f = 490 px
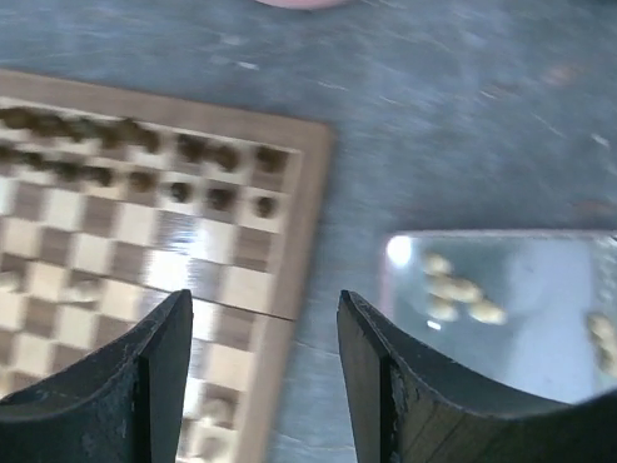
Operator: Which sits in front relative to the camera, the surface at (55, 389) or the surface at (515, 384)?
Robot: The surface at (55, 389)
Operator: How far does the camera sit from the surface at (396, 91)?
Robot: Around 380 mm
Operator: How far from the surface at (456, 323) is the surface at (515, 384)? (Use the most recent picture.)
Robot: Around 61 mm
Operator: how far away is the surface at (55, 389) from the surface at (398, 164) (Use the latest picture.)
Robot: Around 330 mm
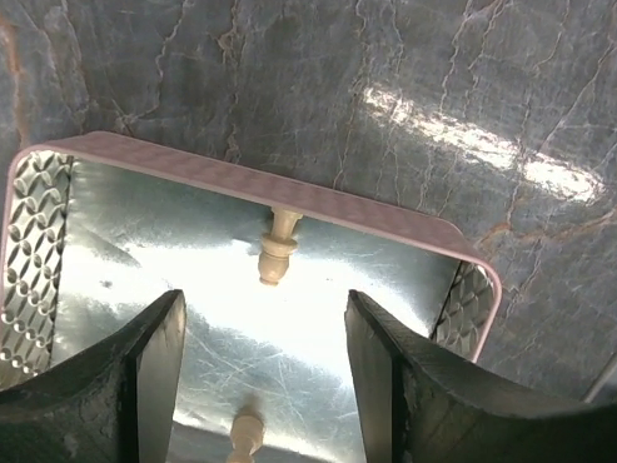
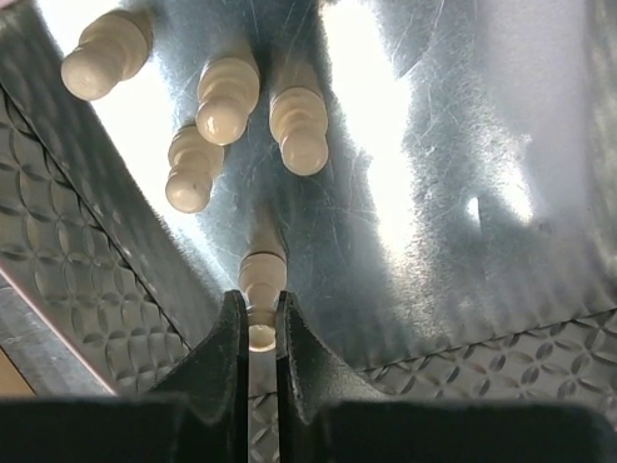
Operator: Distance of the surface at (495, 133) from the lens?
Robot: Around 147 mm
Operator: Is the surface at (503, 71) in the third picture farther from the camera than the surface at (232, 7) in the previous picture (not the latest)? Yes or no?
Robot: No
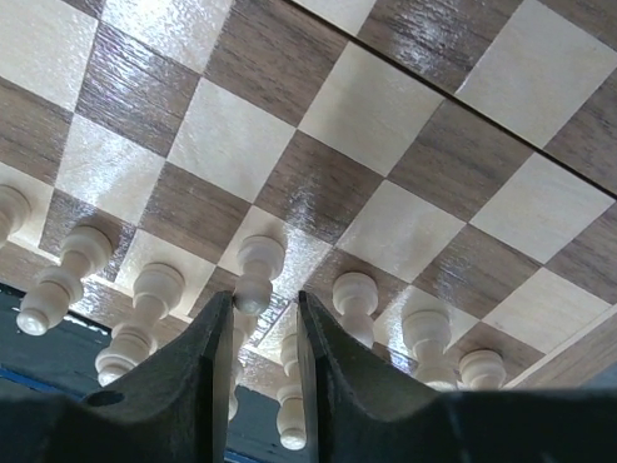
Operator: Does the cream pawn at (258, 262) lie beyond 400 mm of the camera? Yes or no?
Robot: No
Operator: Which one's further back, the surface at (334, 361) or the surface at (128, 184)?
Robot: The surface at (128, 184)
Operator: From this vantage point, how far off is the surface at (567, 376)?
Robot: Around 192 mm
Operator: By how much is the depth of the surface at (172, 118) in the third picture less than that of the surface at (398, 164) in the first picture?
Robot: 239 mm
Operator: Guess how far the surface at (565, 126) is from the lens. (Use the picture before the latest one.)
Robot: Around 147 mm
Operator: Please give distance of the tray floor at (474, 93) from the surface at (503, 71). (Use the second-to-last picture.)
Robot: Around 9 mm
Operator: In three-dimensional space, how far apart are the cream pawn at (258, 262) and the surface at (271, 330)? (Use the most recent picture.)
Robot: Around 43 mm
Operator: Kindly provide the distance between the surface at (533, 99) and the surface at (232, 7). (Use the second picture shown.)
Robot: Around 121 mm
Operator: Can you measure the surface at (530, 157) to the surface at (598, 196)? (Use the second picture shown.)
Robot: Around 33 mm
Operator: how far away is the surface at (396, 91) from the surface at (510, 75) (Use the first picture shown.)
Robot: Around 83 mm
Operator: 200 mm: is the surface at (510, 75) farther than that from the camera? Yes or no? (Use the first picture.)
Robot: Yes
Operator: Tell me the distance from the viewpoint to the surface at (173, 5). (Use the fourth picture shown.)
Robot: Around 126 mm
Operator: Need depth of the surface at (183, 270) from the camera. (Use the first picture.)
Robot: Around 356 mm
